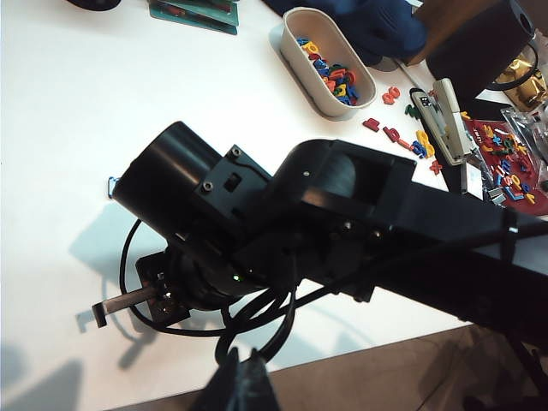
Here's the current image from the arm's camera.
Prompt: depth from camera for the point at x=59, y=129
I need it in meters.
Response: 0.417 m

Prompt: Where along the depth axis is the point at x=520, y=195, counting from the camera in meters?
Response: 0.787 m

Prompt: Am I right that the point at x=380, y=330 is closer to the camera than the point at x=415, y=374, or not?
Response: yes

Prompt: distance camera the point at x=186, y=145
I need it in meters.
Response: 0.212 m

